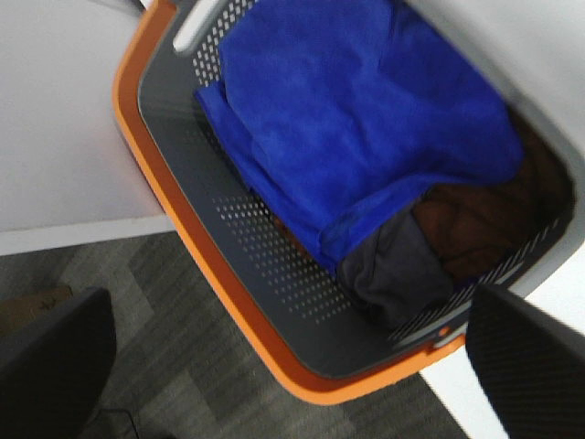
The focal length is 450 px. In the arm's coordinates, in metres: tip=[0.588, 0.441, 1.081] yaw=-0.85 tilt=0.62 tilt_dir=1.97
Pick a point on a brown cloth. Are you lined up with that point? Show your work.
Brown cloth: pixel (484, 219)
Spot straight below the gripper: (495, 186)
Offset right in the picture ≈ -0.003 m
Offset up in the picture ≈ -0.026 m
Picture right, in the arm's axes = (cos(yaw), sin(yaw)) = (cos(-0.85), sin(-0.85)) = (0.660, -0.751)
Picture up, in the arm's axes = (-sin(yaw), cos(yaw)) = (0.751, 0.660)
Move = offset right × picture right + offset up × picture up = -0.003 × (0.660, -0.751) + (-0.026) × (0.751, 0.660) = (-0.022, -0.015) m
New position = tip + move = (0.588, 0.441) + (-0.022, -0.015) = (0.566, 0.426) m
Length of the move = √((-0.022)² + (-0.015)²) = 0.027 m
Lined up (within 0.02 m)? 0.027 ≥ 0.02, so no
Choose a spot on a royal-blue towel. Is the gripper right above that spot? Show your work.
Royal-blue towel: pixel (356, 120)
Spot straight below the gripper: (495, 186)
Offset right in the picture ≈ -0.114 m
Offset up in the picture ≈ 0.052 m
Picture right, in the arm's axes = (cos(yaw), sin(yaw)) = (cos(-0.85), sin(-0.85)) = (0.660, -0.751)
Picture up, in the arm's axes = (-sin(yaw), cos(yaw)) = (0.751, 0.660)
Move = offset right × picture right + offset up × picture up = -0.114 × (0.660, -0.751) + 0.052 × (0.751, 0.660) = (-0.036, 0.120) m
New position = tip + move = (0.588, 0.441) + (-0.036, 0.120) = (0.552, 0.561) m
Length of the move = √((-0.036)² + 0.120²) = 0.125 m
Lined up (within 0.02 m)? 0.125 ≥ 0.02, so no
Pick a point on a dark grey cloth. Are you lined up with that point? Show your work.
Dark grey cloth: pixel (393, 275)
Spot straight below the gripper: (495, 186)
Offset right in the picture ≈ -0.068 m
Offset up in the picture ≈ -0.082 m
Picture right, in the arm's axes = (cos(yaw), sin(yaw)) = (cos(-0.85), sin(-0.85)) = (0.660, -0.751)
Picture up, in the arm's axes = (-sin(yaw), cos(yaw)) = (0.751, 0.660)
Move = offset right × picture right + offset up × picture up = -0.068 × (0.660, -0.751) + (-0.082) × (0.751, 0.660) = (-0.106, -0.003) m
New position = tip + move = (0.588, 0.441) + (-0.106, -0.003) = (0.482, 0.438) m
Length of the move = √((-0.106)² + (-0.003)²) = 0.106 m
Lined up (within 0.02 m)? 0.106 ≥ 0.02, so no
